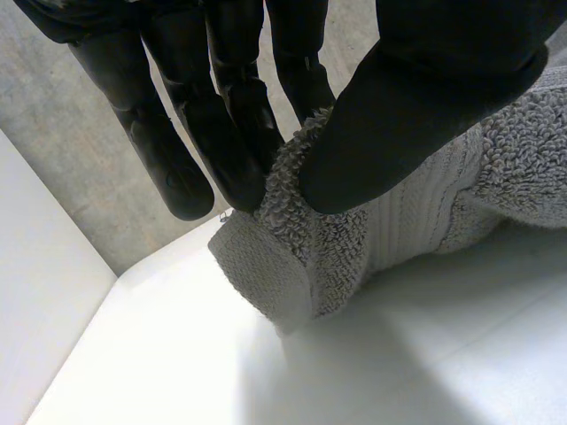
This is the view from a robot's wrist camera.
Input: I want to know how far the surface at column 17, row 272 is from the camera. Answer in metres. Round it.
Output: Its depth is about 0.43 metres.
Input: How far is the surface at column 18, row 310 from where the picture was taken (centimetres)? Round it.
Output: The camera is 40 centimetres from the surface at column 18, row 310.
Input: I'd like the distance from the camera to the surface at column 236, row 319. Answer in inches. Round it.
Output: Maybe 12 inches.
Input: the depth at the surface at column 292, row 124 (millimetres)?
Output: Its depth is about 658 millimetres.
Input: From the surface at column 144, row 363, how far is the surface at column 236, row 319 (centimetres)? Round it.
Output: I'd say 10 centimetres.
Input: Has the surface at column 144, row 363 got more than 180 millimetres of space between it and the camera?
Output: Yes.
